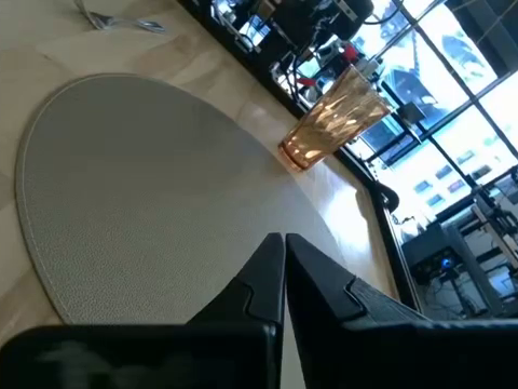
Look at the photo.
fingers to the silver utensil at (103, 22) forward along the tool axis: 345 mm
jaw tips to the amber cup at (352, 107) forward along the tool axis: 389 mm
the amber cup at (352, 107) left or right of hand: Right
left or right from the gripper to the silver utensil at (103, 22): Left
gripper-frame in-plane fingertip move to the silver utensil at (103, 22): Left by 188 mm; up by 99 mm
